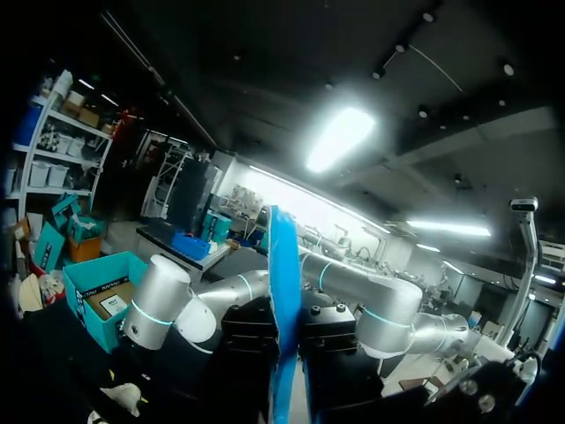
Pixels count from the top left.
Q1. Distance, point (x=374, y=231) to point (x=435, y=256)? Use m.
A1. Best guess: 2.162 meters.

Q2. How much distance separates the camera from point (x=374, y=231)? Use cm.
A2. Estimated at 524.5 centimeters.

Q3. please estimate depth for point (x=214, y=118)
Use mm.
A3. 3621 millimeters.

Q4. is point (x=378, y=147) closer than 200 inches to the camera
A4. Yes.

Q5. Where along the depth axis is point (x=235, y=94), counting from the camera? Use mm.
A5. That's 2767 millimeters.

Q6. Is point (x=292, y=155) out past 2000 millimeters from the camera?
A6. Yes.

